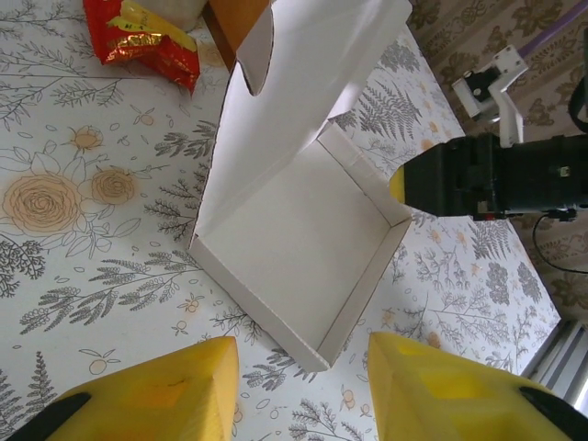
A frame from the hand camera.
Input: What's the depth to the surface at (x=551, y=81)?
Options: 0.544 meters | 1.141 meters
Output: 0.544 meters
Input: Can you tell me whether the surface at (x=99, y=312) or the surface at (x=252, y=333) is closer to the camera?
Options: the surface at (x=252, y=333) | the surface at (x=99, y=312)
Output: the surface at (x=99, y=312)
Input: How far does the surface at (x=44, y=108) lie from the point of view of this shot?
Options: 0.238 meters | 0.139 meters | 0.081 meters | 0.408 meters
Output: 0.238 meters
